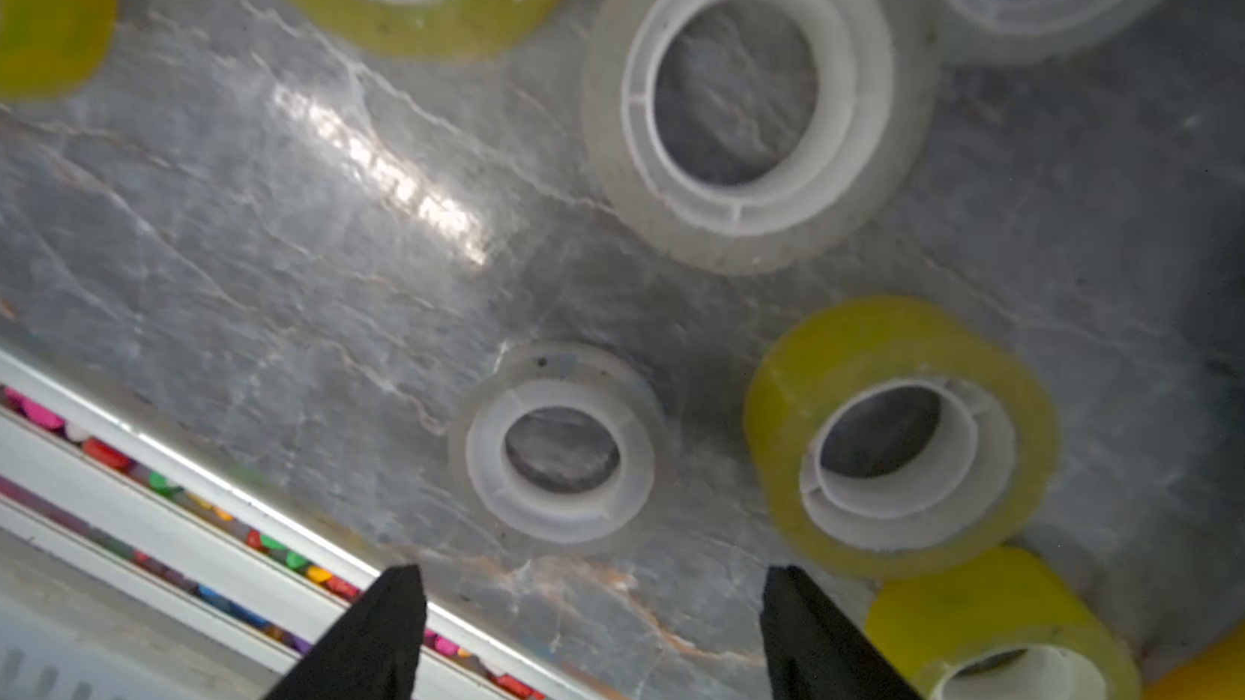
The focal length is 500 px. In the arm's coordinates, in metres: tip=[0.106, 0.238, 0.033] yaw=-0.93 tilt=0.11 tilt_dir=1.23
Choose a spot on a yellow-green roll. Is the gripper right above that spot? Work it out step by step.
Yellow-green roll: pixel (900, 435)
Going straight down, the gripper lands at: (594, 523)
Error right in the picture ≈ 0.064 m
Error up in the picture ≈ 0.021 m
Picture right, in the arm's axes = (cos(yaw), sin(yaw)) = (cos(-0.93), sin(-0.93)) = (0.598, -0.802)
Picture up, in the arm's axes = (-sin(yaw), cos(yaw)) = (0.802, 0.598)
Move = error right × picture right + error up × picture up = 0.064 × (0.598, -0.802) + 0.021 × (0.802, 0.598) = (0.055, -0.039) m
New position = tip + move = (0.106, 0.238) + (0.055, -0.039) = (0.161, 0.199) m
Distance to move = √(0.055² + (-0.039)²) = 0.067 m
Lined up (within 0.02 m)? 0.067 ≥ 0.02, so no
